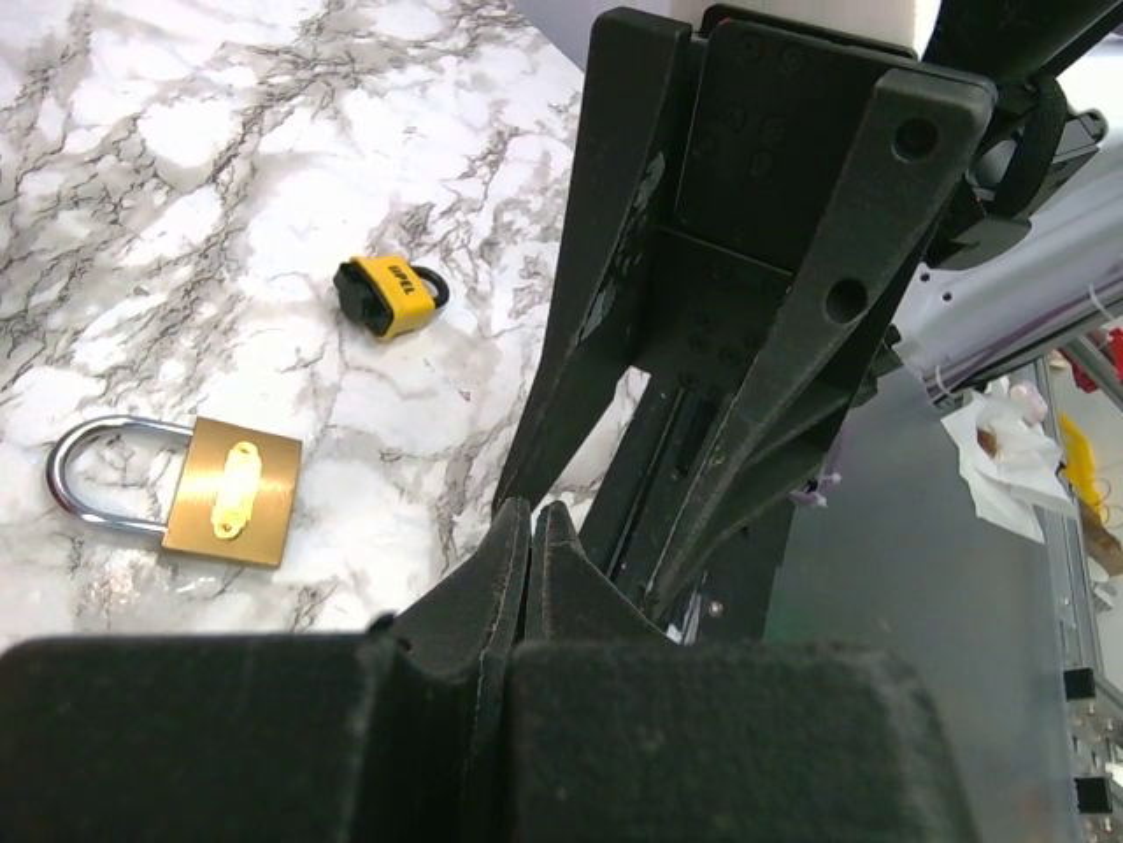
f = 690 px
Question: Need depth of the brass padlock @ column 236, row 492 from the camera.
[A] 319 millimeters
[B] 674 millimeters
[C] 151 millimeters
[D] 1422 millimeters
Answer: A

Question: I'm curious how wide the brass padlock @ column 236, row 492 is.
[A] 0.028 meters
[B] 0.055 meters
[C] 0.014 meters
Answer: B

